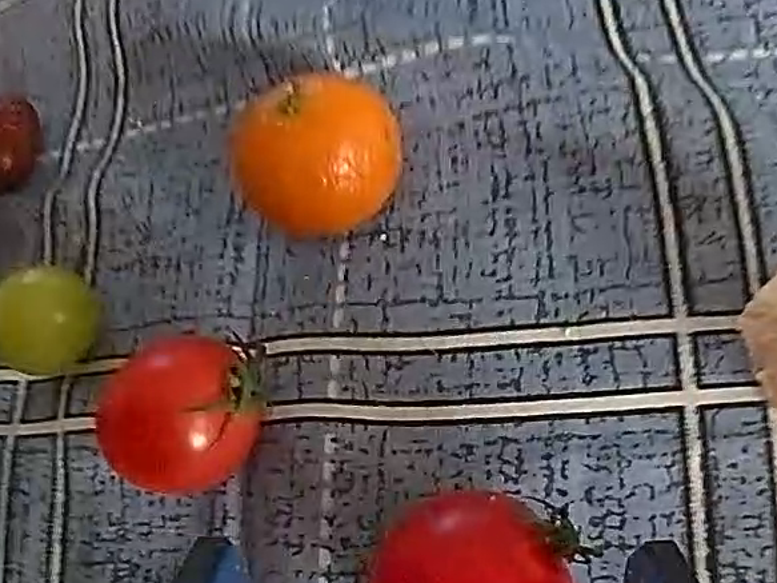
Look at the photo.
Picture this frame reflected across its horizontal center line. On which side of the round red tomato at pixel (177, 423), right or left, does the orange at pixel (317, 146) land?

right

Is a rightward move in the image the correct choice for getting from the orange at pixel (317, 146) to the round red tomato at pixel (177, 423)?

no

